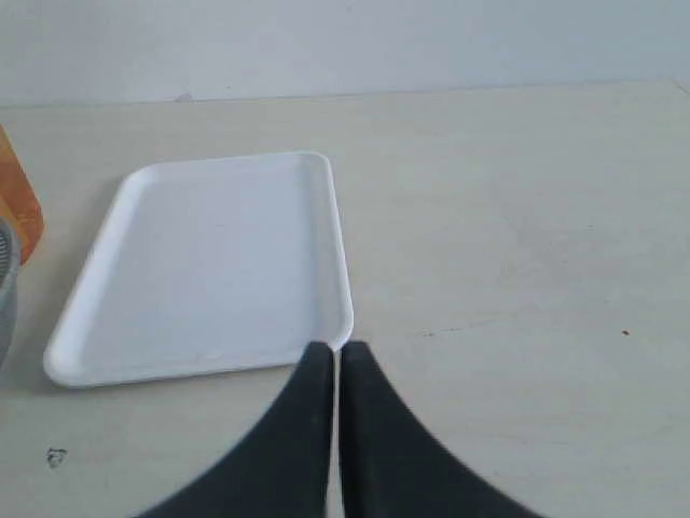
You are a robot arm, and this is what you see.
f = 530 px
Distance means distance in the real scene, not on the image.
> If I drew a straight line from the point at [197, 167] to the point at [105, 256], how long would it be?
around 13.9 centimetres
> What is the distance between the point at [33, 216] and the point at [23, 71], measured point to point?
around 30.7 centimetres
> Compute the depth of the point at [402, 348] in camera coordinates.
around 33.5 centimetres
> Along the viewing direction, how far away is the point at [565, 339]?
around 33.2 centimetres
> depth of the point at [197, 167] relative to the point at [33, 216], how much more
around 8.2 centimetres
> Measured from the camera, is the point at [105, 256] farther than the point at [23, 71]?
no
